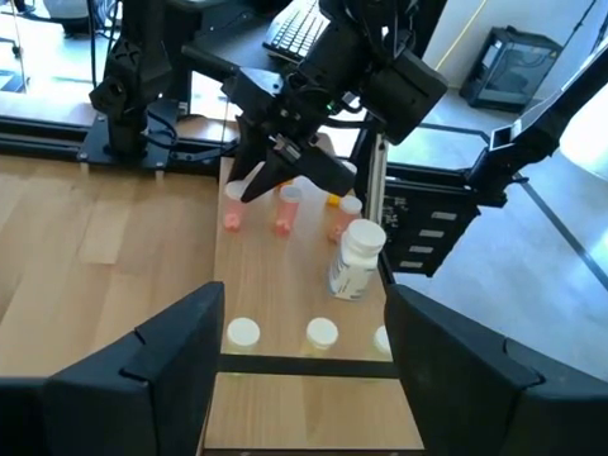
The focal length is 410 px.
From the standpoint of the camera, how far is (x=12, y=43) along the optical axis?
2121 mm

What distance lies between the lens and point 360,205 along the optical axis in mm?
492

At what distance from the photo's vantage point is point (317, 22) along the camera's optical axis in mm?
954

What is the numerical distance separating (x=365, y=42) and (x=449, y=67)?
3.00 m

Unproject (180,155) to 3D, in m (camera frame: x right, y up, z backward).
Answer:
(-0.191, 0.112, -0.618)

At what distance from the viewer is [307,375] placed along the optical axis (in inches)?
15.17

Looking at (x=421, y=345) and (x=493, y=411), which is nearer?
(x=493, y=411)

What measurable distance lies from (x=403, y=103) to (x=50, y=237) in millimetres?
434

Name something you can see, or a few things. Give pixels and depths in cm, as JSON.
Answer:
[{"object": "chunky white bottle", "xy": [357, 260], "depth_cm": 42.1}]

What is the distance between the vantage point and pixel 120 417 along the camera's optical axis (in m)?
0.04

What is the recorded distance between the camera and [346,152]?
708mm

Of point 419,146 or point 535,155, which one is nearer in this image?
point 535,155

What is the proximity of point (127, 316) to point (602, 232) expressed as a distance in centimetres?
247.5

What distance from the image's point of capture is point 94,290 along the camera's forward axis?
0.44 metres

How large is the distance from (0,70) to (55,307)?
2.22 meters

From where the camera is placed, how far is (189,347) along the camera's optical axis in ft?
0.23

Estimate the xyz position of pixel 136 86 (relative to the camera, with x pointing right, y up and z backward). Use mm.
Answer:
(-214, 180, -506)

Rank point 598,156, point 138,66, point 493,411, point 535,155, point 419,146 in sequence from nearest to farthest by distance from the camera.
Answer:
point 493,411
point 138,66
point 535,155
point 419,146
point 598,156
